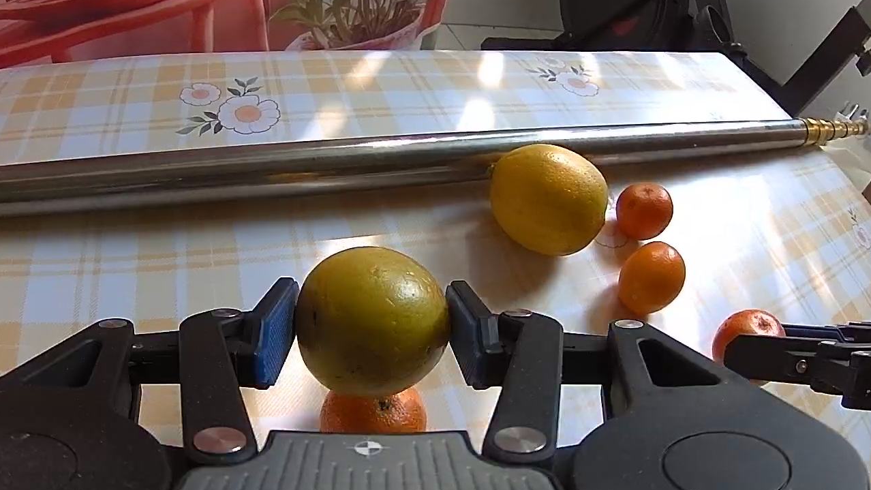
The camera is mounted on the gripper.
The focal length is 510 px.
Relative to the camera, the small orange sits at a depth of 16 cm.
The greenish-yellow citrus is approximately 4 cm in width.
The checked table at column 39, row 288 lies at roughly 20 cm from the camera.
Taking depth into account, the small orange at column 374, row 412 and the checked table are 16 cm apart.
